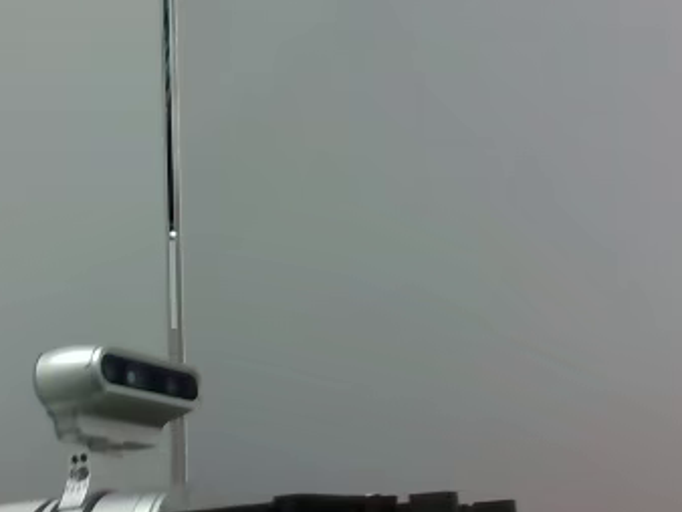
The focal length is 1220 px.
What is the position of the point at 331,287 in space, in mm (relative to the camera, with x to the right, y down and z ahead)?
(-6, 21, 826)

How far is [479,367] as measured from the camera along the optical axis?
0.849 meters

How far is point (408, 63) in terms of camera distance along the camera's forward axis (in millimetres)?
851

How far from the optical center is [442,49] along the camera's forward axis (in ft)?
2.816

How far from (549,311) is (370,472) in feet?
0.557

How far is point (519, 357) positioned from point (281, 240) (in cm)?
18.5

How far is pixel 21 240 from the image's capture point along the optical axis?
78.1cm

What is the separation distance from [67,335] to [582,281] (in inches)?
14.11

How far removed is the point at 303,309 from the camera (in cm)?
82.0

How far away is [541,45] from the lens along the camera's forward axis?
2.881ft

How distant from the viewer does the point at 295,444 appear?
811 mm

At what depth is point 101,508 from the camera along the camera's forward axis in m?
0.561

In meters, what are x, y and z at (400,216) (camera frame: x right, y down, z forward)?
(0.040, -0.027, 0.841)

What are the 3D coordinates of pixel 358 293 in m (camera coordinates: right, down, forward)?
(0.012, 0.025, 0.830)

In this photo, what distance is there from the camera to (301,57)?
2.730 ft

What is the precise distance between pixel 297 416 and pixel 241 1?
281mm

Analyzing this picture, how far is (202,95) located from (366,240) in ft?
0.484

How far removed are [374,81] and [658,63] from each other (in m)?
0.210
